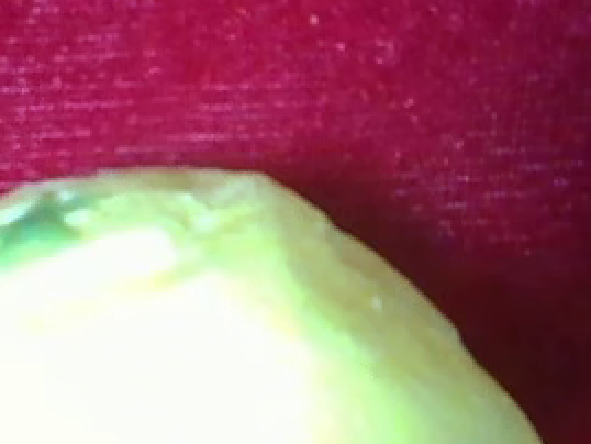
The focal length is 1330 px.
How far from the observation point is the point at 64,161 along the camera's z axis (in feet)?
0.438

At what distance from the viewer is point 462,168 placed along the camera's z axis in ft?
0.471

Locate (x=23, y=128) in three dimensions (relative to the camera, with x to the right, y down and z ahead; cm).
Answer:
(-2.7, -0.9, 13.2)

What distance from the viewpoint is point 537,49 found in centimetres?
14.3

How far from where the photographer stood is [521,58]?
143 millimetres

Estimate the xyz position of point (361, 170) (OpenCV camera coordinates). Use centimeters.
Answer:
(0.7, -0.5, 14.1)

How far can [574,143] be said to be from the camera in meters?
0.146

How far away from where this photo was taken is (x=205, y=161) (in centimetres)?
13.6

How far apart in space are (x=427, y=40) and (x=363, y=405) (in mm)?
58

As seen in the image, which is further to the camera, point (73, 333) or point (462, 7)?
point (462, 7)

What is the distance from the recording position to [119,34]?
0.133 m

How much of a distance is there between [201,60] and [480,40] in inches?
1.15

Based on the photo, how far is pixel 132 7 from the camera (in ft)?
0.436

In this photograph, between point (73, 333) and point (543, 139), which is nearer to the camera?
point (73, 333)

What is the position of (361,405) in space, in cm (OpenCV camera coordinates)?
(0.5, 1.3, 9.3)

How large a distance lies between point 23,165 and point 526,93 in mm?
53

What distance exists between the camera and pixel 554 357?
0.492 ft

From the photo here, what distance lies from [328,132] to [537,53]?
2.3 cm

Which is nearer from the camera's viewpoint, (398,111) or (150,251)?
(150,251)
